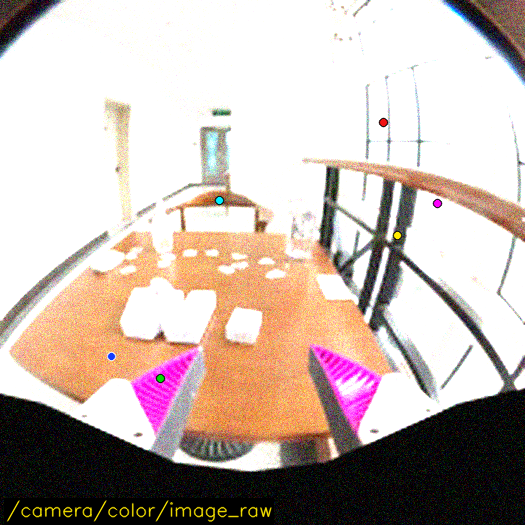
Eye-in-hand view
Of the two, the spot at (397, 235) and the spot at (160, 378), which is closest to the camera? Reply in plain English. The spot at (160, 378) is closer to the camera.
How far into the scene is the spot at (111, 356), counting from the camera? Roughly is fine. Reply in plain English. Roughly 29 cm.
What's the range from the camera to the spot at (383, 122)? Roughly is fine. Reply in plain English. 449 cm from the camera.
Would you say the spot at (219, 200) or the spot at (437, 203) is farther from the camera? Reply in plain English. It's the spot at (437, 203).
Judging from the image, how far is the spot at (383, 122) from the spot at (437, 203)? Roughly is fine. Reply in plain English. I'd say 296 cm.
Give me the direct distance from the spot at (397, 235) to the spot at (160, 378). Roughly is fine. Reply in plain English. Somewhere around 61 cm.
